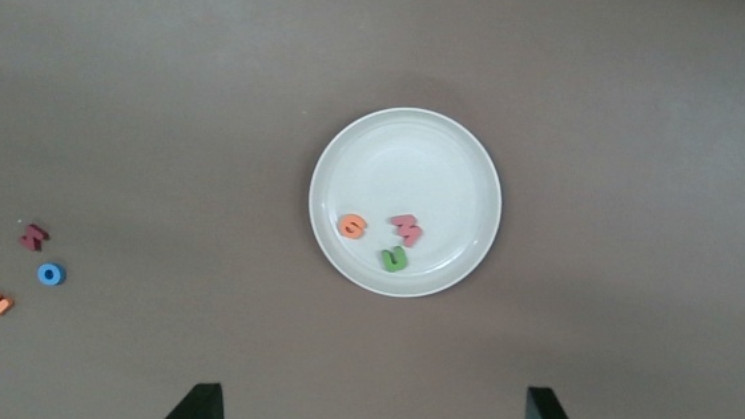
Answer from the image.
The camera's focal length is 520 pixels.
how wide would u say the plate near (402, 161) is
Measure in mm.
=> 199 mm
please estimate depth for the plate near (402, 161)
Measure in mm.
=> 544 mm
